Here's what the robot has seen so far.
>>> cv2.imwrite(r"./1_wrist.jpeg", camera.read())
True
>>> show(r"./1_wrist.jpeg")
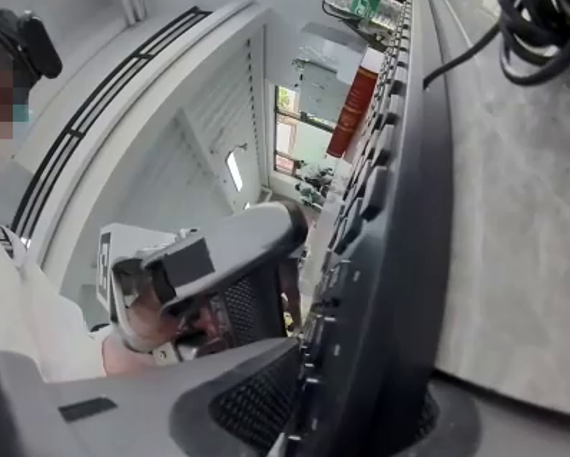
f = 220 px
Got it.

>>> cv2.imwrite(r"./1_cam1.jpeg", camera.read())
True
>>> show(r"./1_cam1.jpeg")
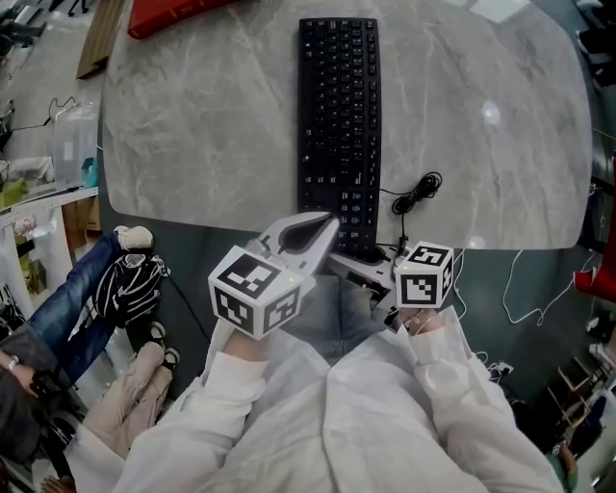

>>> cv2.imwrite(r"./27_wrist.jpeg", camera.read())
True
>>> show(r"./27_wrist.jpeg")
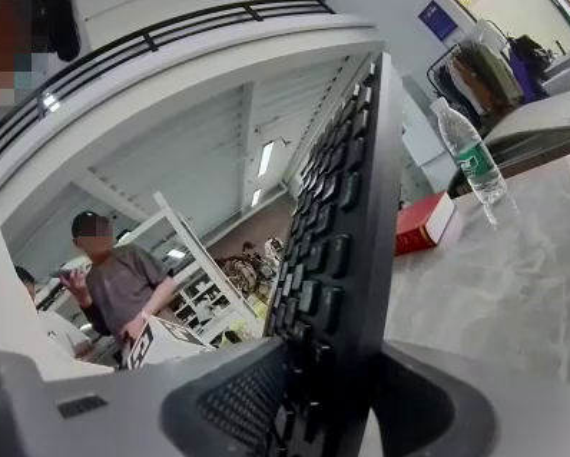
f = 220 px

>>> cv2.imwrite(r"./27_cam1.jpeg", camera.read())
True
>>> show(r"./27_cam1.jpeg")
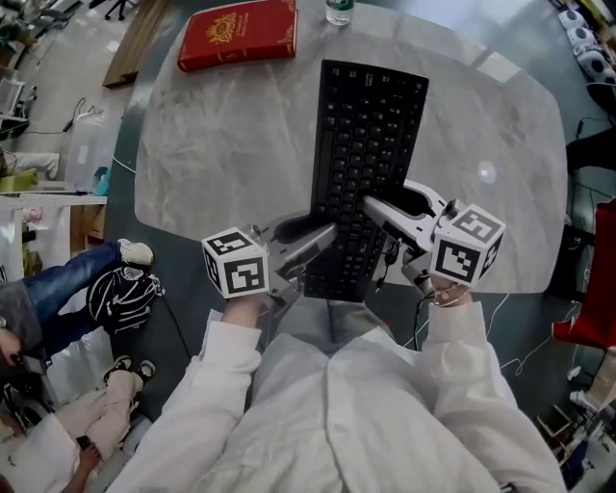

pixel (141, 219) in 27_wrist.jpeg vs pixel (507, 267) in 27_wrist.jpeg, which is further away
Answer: pixel (141, 219) in 27_wrist.jpeg
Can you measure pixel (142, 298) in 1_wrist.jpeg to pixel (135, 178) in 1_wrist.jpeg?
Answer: 8.8 ft
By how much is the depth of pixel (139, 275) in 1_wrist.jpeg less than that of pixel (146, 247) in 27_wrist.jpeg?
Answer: 5.2 ft
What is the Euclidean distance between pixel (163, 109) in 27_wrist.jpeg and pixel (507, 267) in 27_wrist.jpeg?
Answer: 7.3 ft
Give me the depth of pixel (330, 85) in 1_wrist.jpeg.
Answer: 9.2 ft
